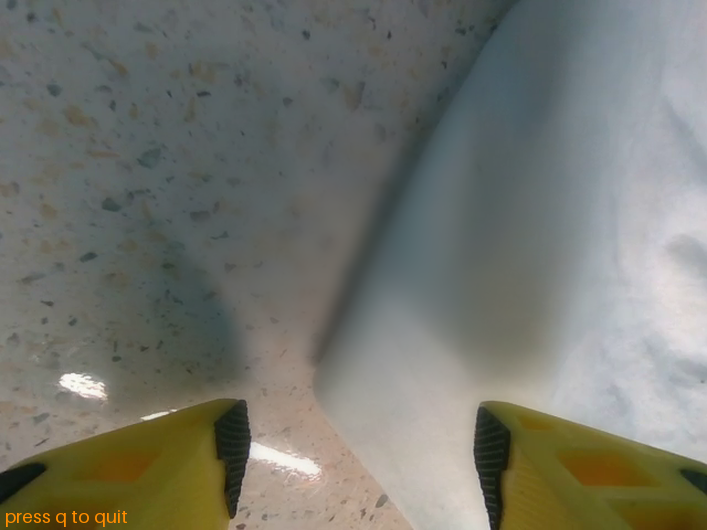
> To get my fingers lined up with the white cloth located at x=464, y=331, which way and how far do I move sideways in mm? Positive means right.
29
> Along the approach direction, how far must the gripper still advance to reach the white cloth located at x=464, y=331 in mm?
30
